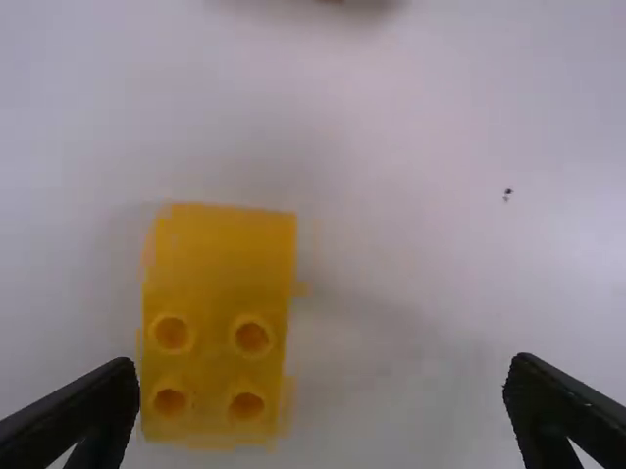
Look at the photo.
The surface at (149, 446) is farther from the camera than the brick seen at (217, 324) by 28 millimetres.
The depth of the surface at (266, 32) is 91 millimetres.
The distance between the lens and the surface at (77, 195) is 95 millimetres.
